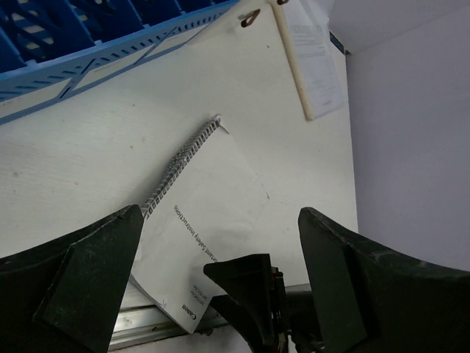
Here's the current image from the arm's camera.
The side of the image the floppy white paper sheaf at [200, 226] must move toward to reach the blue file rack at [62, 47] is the left.
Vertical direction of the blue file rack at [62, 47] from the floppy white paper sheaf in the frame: up
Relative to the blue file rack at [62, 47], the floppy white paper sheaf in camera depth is farther.
